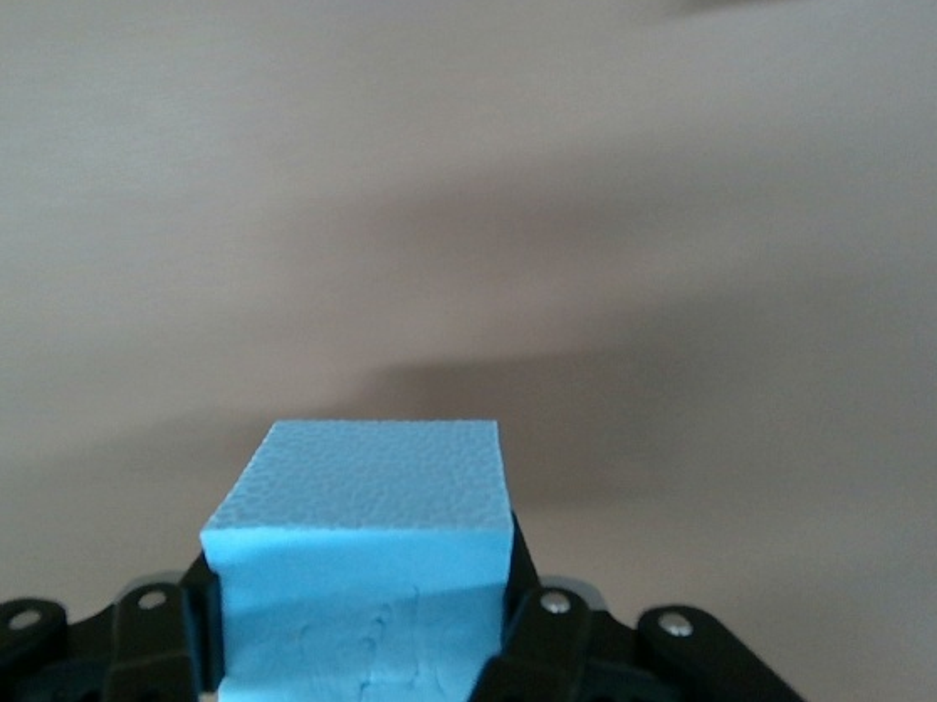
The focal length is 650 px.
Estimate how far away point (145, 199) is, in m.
0.23
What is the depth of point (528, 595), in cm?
11.6
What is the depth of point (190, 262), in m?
0.24
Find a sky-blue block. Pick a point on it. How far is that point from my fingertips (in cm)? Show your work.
Where the fingertips would meet: pixel (377, 539), depth: about 16.4 cm
Sky-blue block: pixel (358, 544), depth: about 12.1 cm
Ahead = object depth - fingertip depth = 12.1 - 16.4 = -4.3 cm
Right of the fingertips: about -0.1 cm
Down from the fingertips: about -1.5 cm
Straight-line distance = sqrt(ahead^2 + right^2 + down^2) = sqrt((-4.3)^2 + (-0.1)^2 + (-1.5)^2) = 4.6 cm
